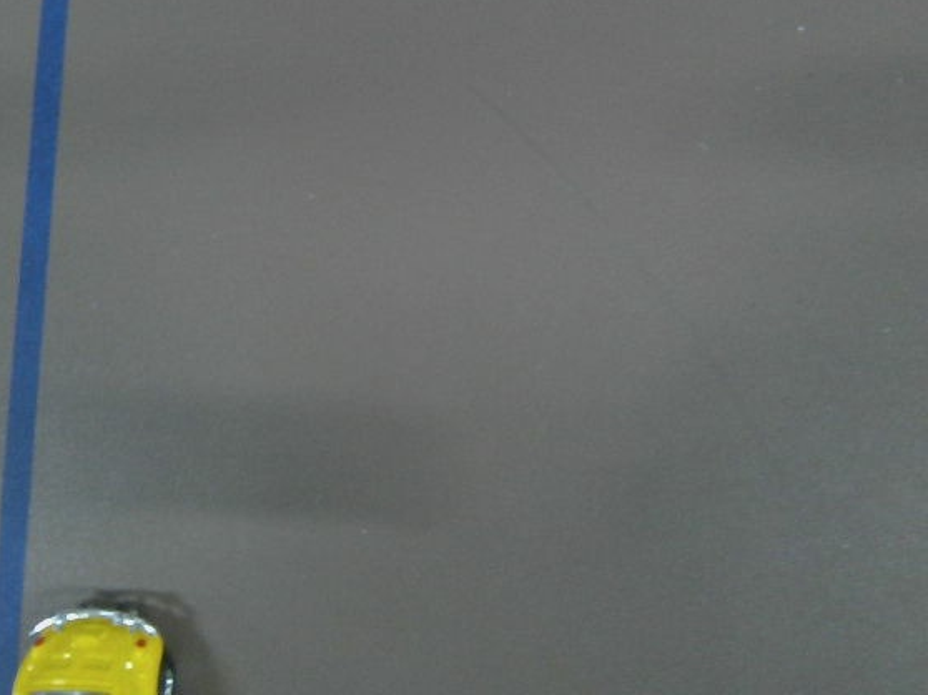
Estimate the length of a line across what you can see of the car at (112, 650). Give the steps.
Actual size ~ 4.2 cm
Endpoints: (29, 650), (167, 650)
Apparent size = 167 - 29 = 138 px
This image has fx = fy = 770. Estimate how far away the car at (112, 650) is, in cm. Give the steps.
Depth = focal length * actual size / apparent size = 770 * 4.2 / 138 = 23.4 cm
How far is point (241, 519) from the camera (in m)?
0.25
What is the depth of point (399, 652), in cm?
24.6
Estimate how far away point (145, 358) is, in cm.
26.2
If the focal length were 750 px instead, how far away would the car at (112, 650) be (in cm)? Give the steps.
Depth = focal length * actual size / apparent size = 750 * 4.2 / 138 = 22.8 cm
